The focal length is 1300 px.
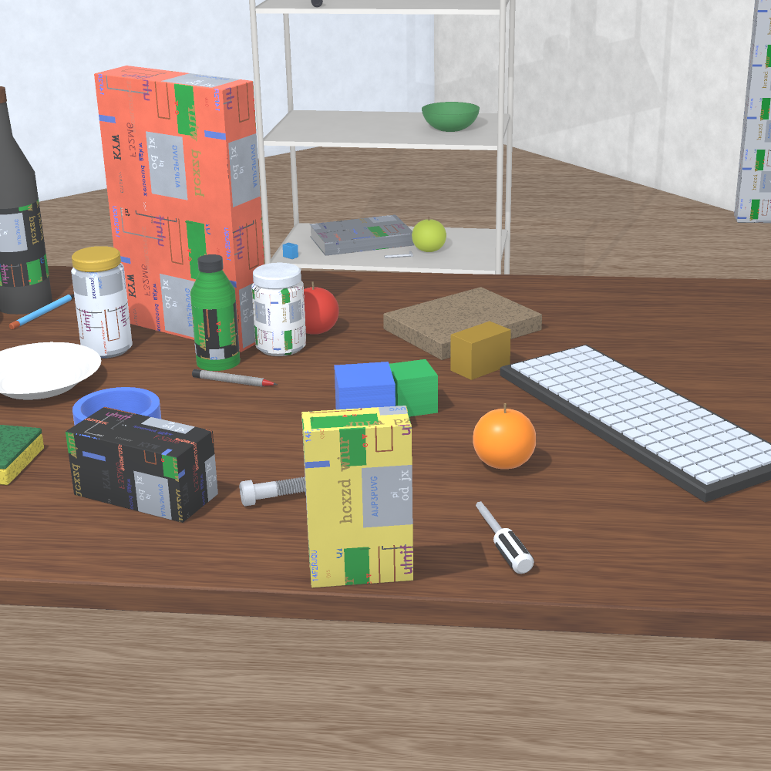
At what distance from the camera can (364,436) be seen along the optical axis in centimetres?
110.2

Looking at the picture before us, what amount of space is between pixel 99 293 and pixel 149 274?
105mm

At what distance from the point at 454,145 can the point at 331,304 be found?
1246mm

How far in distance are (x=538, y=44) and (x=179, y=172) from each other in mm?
3475

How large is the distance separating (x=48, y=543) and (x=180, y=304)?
50.9 centimetres

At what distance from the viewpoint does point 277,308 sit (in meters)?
1.60

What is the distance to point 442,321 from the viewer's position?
5.469ft

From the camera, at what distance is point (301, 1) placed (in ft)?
9.35

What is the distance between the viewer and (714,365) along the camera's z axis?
1.58 m

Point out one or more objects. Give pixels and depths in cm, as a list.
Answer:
- box [143,463]: 126.0 cm
- keyboard [647,421]: 141.1 cm

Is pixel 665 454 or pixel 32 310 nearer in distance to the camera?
pixel 665 454

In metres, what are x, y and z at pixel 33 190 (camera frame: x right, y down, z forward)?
(-0.472, -0.261, 1.739)

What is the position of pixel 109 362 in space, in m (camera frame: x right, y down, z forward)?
(-0.346, -0.028, 1.626)

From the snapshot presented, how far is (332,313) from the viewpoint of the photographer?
167.3cm

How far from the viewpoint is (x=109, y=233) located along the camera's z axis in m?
4.19

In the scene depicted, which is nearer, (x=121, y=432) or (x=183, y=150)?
(x=121, y=432)

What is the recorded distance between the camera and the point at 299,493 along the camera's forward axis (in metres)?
1.31

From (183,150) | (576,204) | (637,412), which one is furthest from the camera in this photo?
(576,204)
